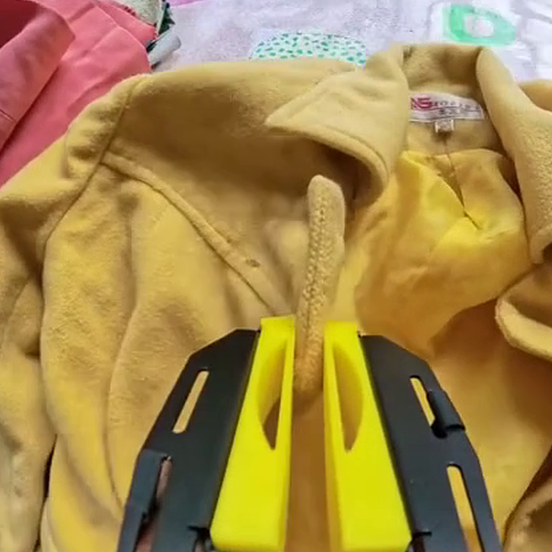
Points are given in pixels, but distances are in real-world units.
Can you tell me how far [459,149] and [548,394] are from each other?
0.21 m

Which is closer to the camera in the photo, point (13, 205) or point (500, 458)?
point (500, 458)

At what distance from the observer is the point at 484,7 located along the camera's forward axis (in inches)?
14.62

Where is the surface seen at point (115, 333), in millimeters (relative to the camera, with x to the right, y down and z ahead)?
(-117, 39, 255)

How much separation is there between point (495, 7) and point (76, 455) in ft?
2.17

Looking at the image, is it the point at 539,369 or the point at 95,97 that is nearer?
the point at 539,369

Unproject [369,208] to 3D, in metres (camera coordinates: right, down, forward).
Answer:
(0.063, -0.047, 0.248)

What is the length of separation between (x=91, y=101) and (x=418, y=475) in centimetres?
37.8

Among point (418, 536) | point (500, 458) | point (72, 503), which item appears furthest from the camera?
point (72, 503)

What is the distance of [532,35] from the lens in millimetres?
340

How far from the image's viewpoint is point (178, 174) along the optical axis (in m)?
0.27

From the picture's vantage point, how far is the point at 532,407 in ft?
0.64

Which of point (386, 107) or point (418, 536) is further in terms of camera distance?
point (386, 107)

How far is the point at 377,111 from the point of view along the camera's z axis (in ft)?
0.81

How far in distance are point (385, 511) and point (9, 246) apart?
31.3cm

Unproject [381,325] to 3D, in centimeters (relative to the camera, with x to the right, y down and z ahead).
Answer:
(7.2, 3.3, 24.8)

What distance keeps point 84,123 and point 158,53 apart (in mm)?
194

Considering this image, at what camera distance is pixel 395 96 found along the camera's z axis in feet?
0.87

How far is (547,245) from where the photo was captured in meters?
0.20

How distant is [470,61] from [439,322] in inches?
9.88

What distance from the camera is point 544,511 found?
18.6 cm

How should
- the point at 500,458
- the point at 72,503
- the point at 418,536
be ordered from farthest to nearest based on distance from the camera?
1. the point at 72,503
2. the point at 500,458
3. the point at 418,536

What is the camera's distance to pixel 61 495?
24.6cm
